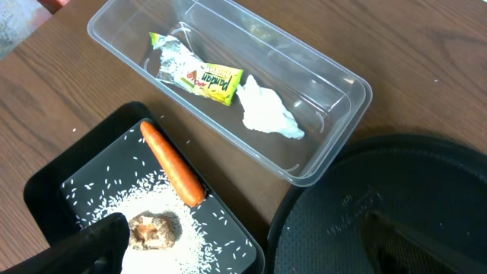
[request] With a tolerance of 4 cm, is the gripper pointed at the white tissue?
[reply] no
[request] Please estimate how far the carrot lies ahead of the gripper tips along its pointing axis. Report lengths in centimetres.
[reply] 18.1
[request] what's the side-to-side gap from the fingers to the black tray near x=109, y=145
Report lengths in centimetres.
[reply] left: 19.2
[request] How far to the left or right of where the gripper is pointing is the carrot in centimetres?
[reply] left: 7.6
[request] Along the direction of approach, how far does the white tissue lie ahead of the tips in centimetres?
[reply] 22.0
